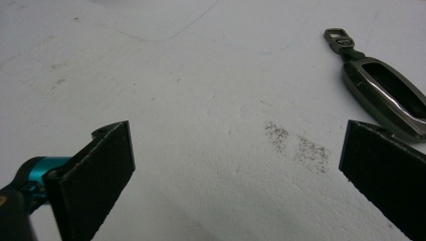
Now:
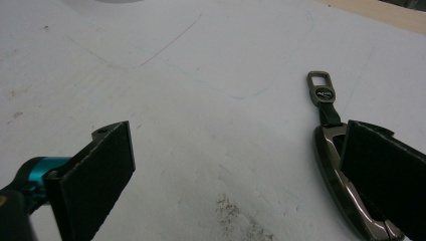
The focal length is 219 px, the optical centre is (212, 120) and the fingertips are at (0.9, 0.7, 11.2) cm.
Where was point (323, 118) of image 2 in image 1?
[347, 57]
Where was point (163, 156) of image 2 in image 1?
[206, 99]
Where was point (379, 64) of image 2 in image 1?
[385, 21]
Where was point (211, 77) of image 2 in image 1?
[238, 41]
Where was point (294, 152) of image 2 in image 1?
[327, 86]
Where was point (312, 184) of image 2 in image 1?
[350, 107]
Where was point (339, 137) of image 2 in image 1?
[367, 65]
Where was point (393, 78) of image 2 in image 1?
[400, 29]
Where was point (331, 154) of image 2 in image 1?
[364, 76]
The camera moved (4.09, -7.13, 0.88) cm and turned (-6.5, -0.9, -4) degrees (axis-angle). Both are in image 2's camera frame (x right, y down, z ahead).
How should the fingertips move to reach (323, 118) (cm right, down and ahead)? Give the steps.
Same point in image 1: (347, 57)
Lens distortion: small
Without the rotation = (347, 57) rotated by (6.5, 0.9, 4) degrees = (362, 39)
Parallax in y = 39 − 118 = -79 px
Pixels from centre = 39 − 120 = -81 px
Depth = (focal length × move down − pixels from centre × move ahead) ÷ parallax = (219 × (-7.13) − (-81) × 0.88) ÷ (-79) = (-1561.47 − (-71.28)) ÷ (-79) = -1490.19 ÷ (-79) = 18.9 cm
Right of the camera = (x − centre x) × depth ÷ focal length = (323 − 212) × 18.9 ÷ 219 = 9.6 cm
Down from the camera = (y − centre y) × depth ÷ focal length = (118 − 120) × 18.9 ÷ 219 = -0.2 cm
Offset = (right, down, depth) − fingertips = (9.6, -0.2, 18.9) − (0.9, 0.7, 11.2) = (8.7, -0.9, 7.7) cm
Is that point where the fingertips would close? no
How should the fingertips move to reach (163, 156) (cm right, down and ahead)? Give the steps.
Same point in image 1: (206, 99)
Lens distortion: small
Without the rotation = (206, 99) rotated by (6.5, 0.9, 4) degrees = (212, 73)
Parallax in y = 73 − 156 = -83 px
Pixels from centre = 73 − 120 = -47 px
Depth = (focal length × move down − pixels from centre × move ahead) ÷ parallax = (219 × (-7.13) − (-47) × 0.88) ÷ (-83) = (-1561.47 − (-41.36)) ÷ (-83) = -1520.11 ÷ (-83) = 18.3 cm
Right of the camera = (x − centre x) × depth ÷ focal length = (163 − 212) × 18.3 ÷ 219 = -4.1 cm
Down from the camera = (y − centre y) × depth ÷ focal length = (156 − 120) × 18.3 ÷ 219 = 3.0 cm
Offset = (right, down, depth) − fingertips = (-4.1, 3.0, 18.3) − (0.9, 0.7, 11.2) = (-5.0, 2.3, 7.1) cm
Is that point where the fingertips would close? no
